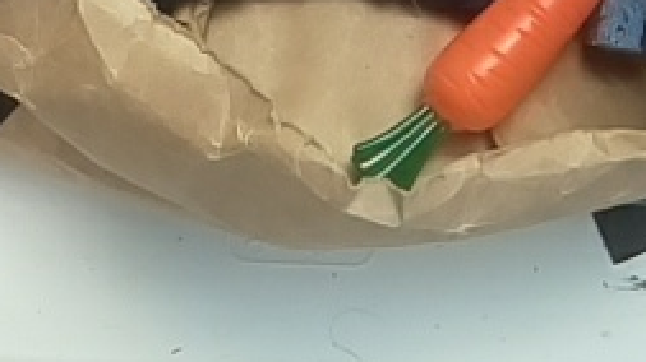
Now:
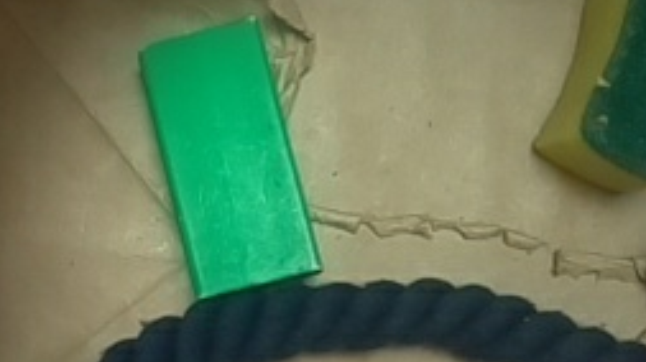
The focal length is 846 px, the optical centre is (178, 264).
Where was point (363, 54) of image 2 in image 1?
out of view
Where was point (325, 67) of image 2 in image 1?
out of view
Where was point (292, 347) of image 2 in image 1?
out of view
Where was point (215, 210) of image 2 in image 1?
out of view
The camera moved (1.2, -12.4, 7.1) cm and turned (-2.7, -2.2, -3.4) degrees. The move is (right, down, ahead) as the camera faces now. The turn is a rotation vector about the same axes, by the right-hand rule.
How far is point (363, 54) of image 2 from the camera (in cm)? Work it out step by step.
Match in image 1: out of view, so can't triangulate
Depth by eye ≈ 21.0 cm
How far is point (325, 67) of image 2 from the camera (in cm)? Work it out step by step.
Match in image 1: out of view, so can't triangulate
Depth by eye ≈ 21.1 cm
